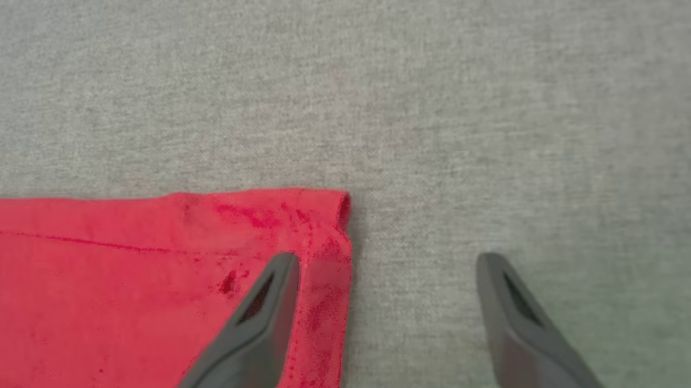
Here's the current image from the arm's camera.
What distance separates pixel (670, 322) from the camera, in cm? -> 9.2 cm
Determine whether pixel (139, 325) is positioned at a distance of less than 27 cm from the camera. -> Yep
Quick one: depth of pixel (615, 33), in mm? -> 118 mm
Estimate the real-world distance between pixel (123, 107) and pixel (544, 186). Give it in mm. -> 142 mm
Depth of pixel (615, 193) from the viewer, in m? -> 0.104 m
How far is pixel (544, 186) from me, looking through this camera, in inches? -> 4.3 in
